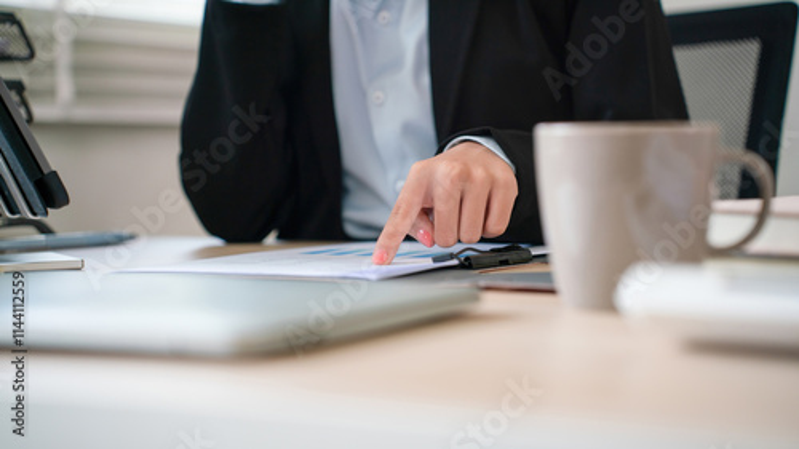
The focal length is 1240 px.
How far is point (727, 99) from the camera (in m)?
1.55
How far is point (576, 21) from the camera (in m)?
1.37
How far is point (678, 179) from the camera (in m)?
0.64
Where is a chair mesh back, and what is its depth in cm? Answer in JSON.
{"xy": [721, 95], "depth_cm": 155.5}
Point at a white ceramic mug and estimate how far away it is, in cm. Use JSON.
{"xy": [630, 198], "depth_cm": 63.8}
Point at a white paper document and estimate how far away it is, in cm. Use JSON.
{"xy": [325, 261], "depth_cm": 88.5}
